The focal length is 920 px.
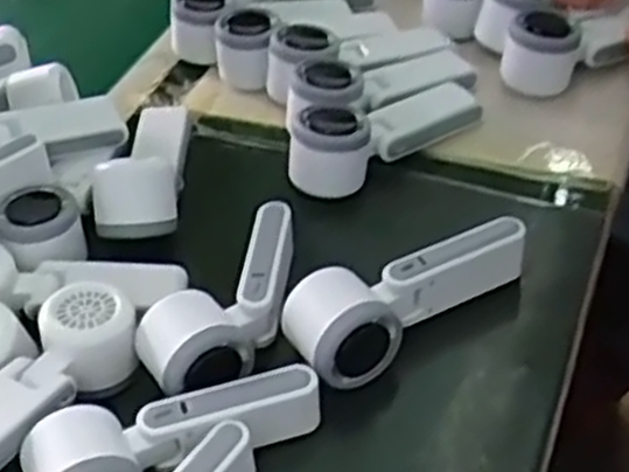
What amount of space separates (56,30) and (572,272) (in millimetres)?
763

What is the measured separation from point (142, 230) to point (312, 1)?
0.316 metres

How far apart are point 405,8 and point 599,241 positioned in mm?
348

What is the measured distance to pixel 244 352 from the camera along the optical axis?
1.830 feet

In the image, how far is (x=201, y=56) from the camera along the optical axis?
816 millimetres

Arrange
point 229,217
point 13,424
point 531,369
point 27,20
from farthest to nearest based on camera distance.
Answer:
point 27,20 > point 229,217 > point 531,369 > point 13,424

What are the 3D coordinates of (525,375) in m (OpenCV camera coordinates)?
(0.130, 0.086, 0.569)

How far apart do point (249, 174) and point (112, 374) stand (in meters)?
0.229

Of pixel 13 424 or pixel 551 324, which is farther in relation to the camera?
pixel 551 324

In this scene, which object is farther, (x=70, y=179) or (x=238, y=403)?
(x=70, y=179)

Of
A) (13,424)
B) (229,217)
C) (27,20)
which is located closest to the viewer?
(13,424)

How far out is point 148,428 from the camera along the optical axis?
50.7cm

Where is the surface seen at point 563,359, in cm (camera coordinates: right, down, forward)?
(15.1, 7.5, 56.5)

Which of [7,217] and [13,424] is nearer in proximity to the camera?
[13,424]

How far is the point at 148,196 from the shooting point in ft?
2.152

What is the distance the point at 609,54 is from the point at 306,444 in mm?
417

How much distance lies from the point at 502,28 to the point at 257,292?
0.334 metres

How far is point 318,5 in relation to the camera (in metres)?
0.857

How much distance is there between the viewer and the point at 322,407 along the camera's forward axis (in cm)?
54.2

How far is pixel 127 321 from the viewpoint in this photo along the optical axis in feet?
1.845

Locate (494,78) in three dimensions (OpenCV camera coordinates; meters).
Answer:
(0.146, -0.128, 0.754)

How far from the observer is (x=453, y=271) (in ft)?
1.913

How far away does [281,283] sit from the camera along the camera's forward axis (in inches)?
23.56
